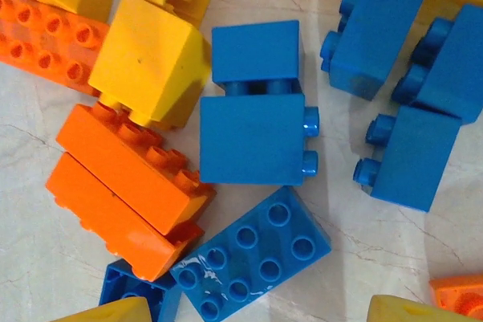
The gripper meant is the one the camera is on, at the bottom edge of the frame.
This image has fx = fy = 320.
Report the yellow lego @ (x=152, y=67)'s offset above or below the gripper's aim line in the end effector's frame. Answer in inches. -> It's 2.5 in up.
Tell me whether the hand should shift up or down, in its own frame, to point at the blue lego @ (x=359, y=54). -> Move the gripper up.
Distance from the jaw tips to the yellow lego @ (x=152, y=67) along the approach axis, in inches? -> About 2.4 in, forward only.
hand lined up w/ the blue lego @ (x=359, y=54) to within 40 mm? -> No
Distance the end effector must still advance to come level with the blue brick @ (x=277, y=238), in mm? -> 38 mm or so.
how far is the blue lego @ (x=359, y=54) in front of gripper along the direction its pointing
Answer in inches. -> Estimated 1.8 in.
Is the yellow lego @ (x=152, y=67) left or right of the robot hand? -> Left, I think.
